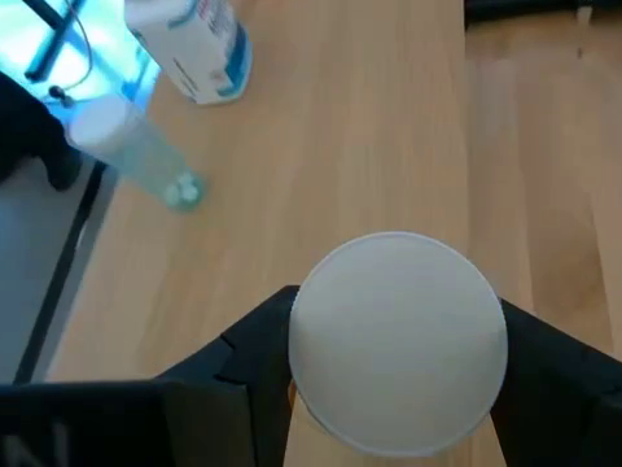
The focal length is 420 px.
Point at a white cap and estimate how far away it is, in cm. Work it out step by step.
Location: (399, 337)
Edges: (289, 344), (507, 344)
Size in the image = 507 - 289 = 218 px
True size ≈ 4.2 cm
Depth = focal length * true size / size in the image = 420 * 4.2 / 218 = 8.1 cm
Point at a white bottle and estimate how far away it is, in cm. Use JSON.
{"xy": [189, 33], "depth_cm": 20.9}
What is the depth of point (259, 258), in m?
0.197
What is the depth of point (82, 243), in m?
1.604
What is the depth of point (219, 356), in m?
0.068
